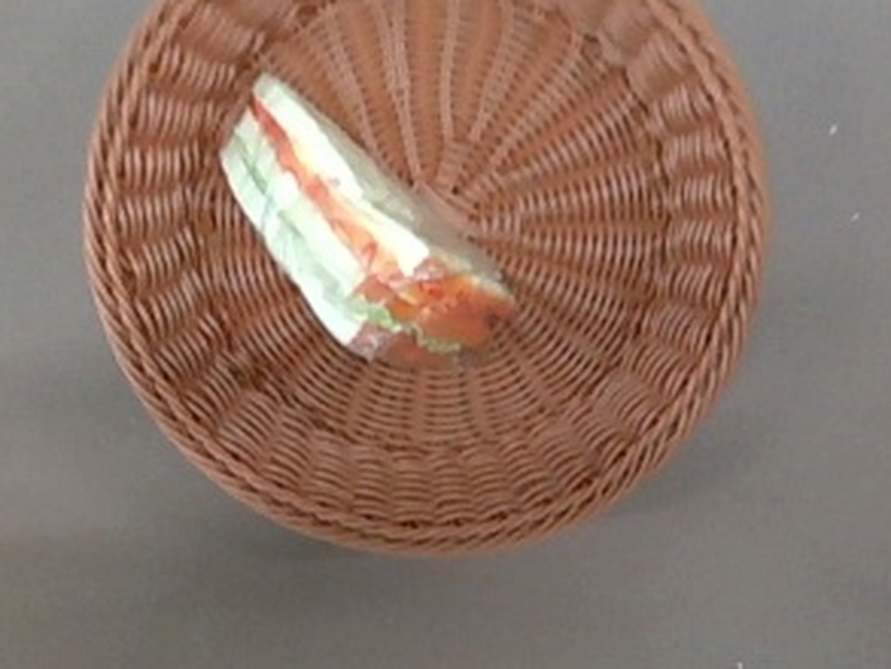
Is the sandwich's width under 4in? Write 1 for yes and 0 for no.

1

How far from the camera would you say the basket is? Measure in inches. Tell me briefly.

Close to 21.6in.

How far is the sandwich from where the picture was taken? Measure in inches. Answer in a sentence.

The depth is 17.6in.

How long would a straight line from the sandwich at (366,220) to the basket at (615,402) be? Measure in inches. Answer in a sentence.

I'd say 6.5in.

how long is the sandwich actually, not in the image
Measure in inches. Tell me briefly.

Around 5.7in long.

